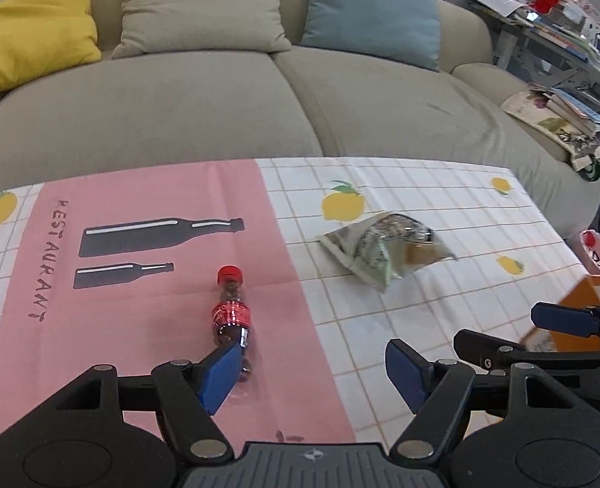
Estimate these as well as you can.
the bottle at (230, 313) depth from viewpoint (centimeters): 26.0
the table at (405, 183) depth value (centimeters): 48.5
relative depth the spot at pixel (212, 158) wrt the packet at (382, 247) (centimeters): 16.3
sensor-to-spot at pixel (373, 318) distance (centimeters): 31.1
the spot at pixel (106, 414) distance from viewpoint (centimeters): 6.3
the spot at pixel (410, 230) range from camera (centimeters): 30.4
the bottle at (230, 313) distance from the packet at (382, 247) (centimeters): 13.9
